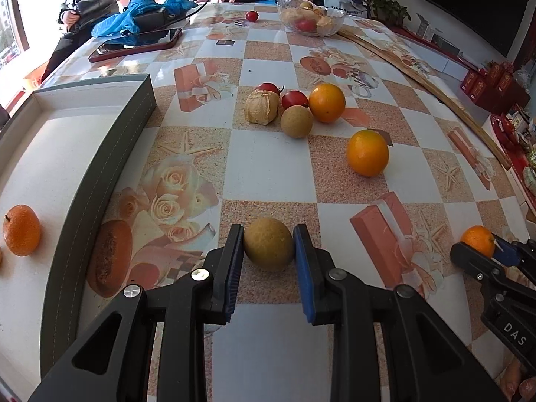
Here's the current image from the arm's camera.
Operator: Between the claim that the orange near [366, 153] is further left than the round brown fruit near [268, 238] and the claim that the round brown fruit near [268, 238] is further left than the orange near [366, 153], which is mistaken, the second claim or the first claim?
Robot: The first claim.
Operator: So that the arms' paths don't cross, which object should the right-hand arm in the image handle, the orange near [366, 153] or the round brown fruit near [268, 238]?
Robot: The orange.
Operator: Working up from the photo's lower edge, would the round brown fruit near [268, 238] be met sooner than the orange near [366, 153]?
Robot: Yes.
